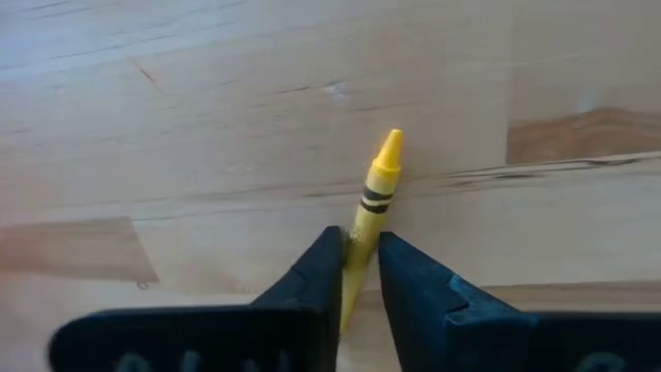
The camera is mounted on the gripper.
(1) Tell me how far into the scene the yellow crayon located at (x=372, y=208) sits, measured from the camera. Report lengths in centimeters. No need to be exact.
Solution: 9 cm
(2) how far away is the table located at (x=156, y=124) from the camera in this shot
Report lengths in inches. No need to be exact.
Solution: 4 in
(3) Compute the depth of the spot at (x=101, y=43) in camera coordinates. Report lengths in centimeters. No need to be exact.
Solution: 8 cm
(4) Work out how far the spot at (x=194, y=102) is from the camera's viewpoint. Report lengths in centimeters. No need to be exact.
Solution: 9 cm
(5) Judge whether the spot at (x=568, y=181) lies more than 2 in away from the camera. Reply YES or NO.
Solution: YES
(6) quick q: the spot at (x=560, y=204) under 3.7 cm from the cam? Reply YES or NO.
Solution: NO
